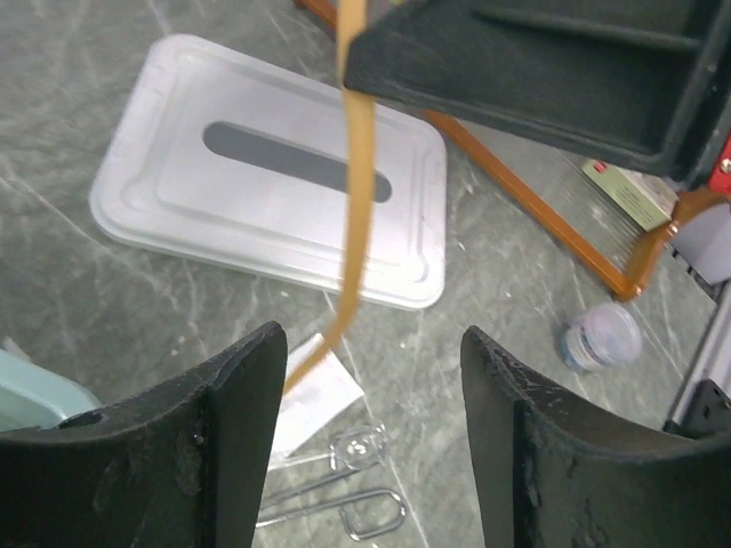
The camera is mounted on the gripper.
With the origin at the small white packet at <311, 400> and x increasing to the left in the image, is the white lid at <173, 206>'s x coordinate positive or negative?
positive
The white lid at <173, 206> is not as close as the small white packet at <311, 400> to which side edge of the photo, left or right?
right
